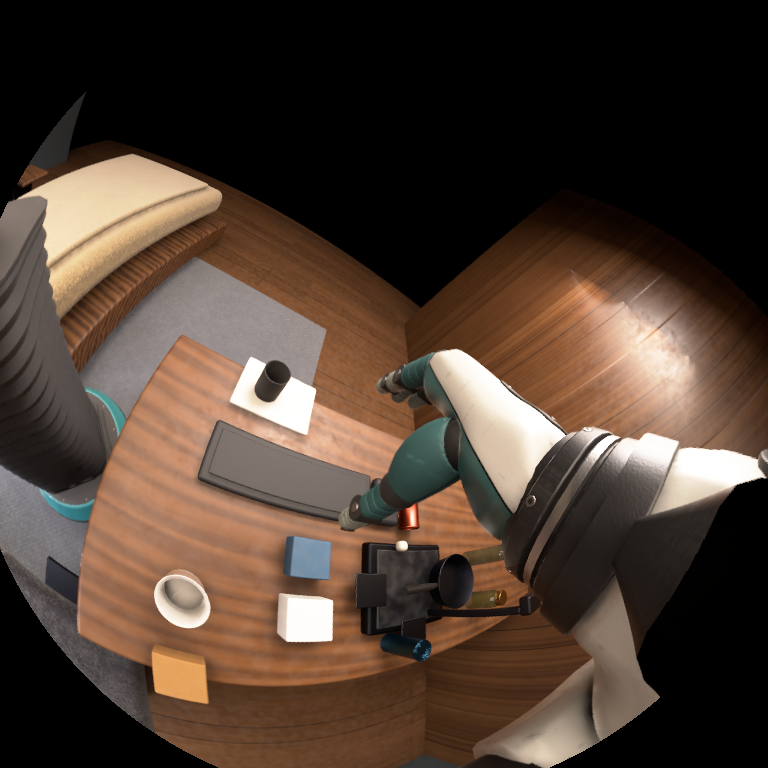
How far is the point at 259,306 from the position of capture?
1.743 meters

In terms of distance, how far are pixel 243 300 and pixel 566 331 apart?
2.360 meters

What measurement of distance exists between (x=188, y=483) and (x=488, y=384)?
0.555 meters

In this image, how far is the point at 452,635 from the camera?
506 millimetres

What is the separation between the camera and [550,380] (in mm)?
1373

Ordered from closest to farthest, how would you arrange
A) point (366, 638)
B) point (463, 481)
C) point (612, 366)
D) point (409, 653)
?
point (463, 481), point (409, 653), point (366, 638), point (612, 366)

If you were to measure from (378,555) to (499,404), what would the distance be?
0.611 m

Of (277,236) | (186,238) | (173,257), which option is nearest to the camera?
(173,257)

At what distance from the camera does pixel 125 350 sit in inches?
33.76

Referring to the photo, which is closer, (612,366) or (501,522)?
(501,522)

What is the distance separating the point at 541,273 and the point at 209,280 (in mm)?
2714

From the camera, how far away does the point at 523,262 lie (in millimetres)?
1955

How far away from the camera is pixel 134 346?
909 mm

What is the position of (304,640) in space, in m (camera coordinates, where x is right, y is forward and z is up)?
(-0.151, 0.283, -0.489)

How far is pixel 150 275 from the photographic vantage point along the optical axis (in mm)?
956

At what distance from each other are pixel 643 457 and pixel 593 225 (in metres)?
2.617

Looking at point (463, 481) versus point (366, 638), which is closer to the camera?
point (463, 481)

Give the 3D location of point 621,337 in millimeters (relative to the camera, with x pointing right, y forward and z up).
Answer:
(1429, 1018, 280)

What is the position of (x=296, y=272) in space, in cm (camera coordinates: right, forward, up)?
(-91.2, 234.2, 116.2)

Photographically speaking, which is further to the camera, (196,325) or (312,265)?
(312,265)

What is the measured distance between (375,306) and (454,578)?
9.679 feet

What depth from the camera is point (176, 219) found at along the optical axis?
3.147ft

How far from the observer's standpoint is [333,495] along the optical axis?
1.867ft
